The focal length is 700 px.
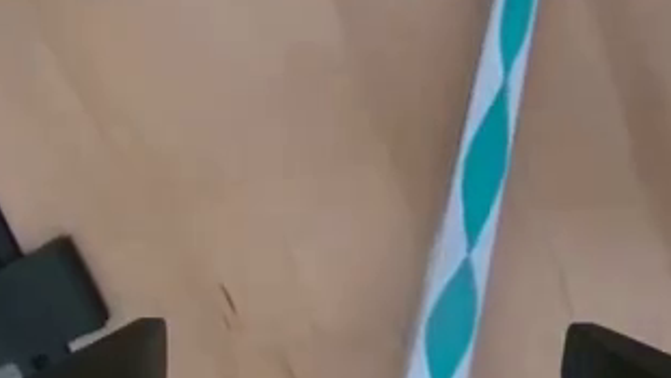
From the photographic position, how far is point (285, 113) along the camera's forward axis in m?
0.153

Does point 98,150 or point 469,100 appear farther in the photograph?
point 98,150

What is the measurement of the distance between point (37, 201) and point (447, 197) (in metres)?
0.104

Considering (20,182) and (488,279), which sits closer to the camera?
(488,279)

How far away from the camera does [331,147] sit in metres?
0.153

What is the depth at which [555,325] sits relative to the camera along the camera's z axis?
151mm

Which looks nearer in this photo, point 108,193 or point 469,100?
point 469,100

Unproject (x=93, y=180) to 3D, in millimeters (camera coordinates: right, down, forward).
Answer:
(-60, -2, 170)

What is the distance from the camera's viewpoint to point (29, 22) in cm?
16.3

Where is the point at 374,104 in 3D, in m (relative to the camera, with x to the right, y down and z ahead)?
(0.008, -0.017, 0.148)

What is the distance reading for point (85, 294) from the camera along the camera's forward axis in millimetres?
177

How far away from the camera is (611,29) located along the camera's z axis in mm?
133

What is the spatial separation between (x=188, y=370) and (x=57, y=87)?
0.256ft

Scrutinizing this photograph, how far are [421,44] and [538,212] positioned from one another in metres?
0.042

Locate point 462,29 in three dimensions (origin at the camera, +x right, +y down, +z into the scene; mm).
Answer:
(25, -31, 139)

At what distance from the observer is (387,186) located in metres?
0.152

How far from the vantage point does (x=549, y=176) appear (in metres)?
0.143

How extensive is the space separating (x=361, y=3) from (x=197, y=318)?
86mm

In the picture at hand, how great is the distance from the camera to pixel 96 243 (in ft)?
0.576

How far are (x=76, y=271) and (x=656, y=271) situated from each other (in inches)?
5.36

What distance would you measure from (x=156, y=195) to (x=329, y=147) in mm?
45
